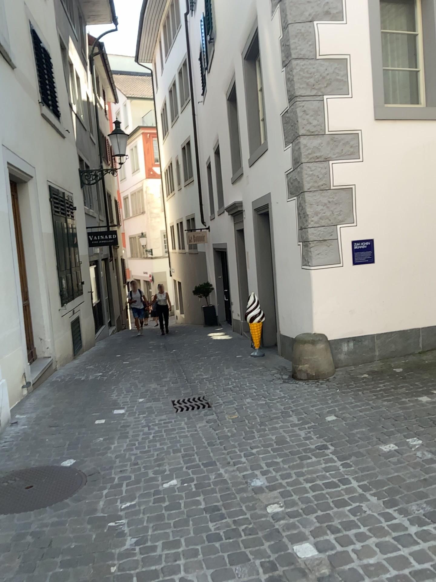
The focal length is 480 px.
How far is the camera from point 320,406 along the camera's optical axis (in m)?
4.33

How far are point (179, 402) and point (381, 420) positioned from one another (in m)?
1.99

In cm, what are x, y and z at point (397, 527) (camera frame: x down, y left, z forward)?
(117, -88, 239)

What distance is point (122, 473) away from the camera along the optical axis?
3365 mm

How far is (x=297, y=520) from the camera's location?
8.38 feet

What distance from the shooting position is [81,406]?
4.95 metres

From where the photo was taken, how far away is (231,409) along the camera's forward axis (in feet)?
15.0

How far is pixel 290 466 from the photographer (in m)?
3.21

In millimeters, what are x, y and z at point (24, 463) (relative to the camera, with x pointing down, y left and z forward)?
(1301, 1447, 3619)

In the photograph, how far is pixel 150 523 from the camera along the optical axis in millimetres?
2676

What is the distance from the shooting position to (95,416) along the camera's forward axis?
15.2 ft

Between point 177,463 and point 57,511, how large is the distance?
874 mm

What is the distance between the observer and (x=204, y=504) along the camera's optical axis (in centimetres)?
281

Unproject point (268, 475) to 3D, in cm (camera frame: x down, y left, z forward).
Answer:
(119, -31, 311)

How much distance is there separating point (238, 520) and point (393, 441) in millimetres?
1380
